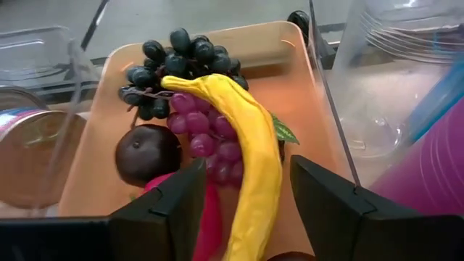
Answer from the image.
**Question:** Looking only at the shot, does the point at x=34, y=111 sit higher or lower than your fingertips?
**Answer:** In the shot, the point at x=34, y=111 appears higher than the fingertips.

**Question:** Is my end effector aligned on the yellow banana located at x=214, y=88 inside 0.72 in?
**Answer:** no

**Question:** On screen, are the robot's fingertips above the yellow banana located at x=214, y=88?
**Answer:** No.

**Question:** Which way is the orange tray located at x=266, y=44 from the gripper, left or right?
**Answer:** Right, that's it.

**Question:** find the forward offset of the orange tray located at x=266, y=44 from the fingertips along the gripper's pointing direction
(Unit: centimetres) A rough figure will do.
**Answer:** About 16 cm, forward only.

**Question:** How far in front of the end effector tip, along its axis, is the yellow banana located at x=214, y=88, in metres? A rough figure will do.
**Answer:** Approximately 0.06 m.

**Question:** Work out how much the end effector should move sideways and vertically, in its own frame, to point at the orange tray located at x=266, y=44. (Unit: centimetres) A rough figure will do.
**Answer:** Shift 3 cm right and 5 cm up.

